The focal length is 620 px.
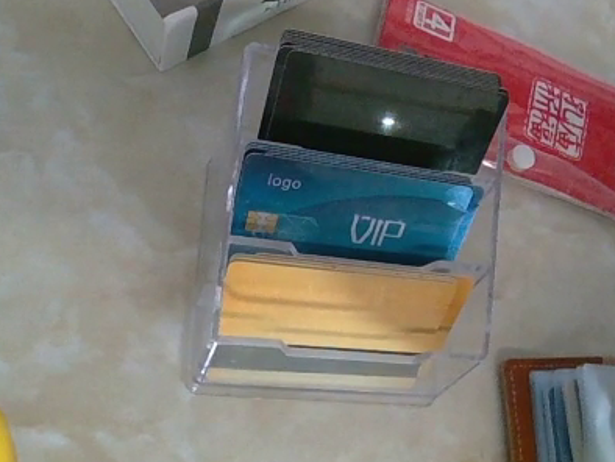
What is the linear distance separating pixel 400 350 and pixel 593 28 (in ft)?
0.760

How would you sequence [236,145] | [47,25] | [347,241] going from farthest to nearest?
1. [47,25]
2. [347,241]
3. [236,145]

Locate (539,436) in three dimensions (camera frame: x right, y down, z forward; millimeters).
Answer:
(101, 89, 267)

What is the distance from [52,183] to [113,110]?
0.130 ft

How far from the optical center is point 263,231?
220mm

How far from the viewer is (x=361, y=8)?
0.302 m

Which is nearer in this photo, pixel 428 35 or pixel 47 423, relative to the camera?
pixel 47 423

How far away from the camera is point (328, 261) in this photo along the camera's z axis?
21.5 cm

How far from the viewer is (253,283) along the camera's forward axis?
21.1 cm

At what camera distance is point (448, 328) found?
0.240m

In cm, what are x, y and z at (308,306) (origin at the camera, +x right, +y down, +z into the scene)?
(0.0, 2.7, 22.0)

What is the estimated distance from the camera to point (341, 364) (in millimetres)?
227

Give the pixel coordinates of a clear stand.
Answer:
(214, 289)

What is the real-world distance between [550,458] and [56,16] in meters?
0.282

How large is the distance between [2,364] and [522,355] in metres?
0.218

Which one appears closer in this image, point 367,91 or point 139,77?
point 367,91

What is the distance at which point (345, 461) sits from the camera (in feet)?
0.819

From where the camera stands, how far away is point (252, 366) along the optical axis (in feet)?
0.739
